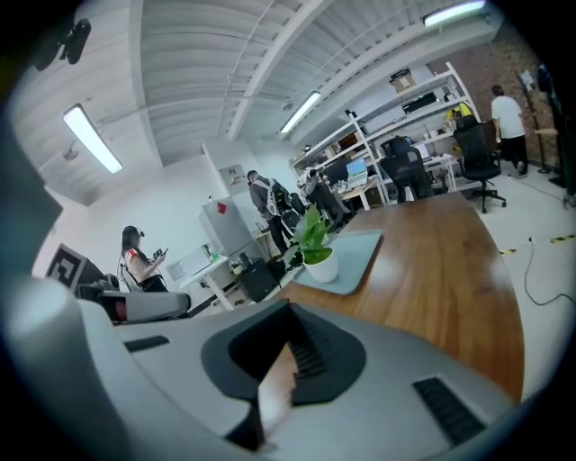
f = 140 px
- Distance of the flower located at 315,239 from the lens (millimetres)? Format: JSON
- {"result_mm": 379}
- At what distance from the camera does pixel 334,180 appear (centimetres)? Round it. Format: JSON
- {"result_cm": 251}
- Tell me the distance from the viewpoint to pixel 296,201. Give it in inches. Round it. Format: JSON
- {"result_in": 104}
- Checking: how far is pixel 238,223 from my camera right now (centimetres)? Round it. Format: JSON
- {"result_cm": 209}
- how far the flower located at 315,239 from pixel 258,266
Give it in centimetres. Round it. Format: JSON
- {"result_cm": 152}
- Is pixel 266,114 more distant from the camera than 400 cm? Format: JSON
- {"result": false}
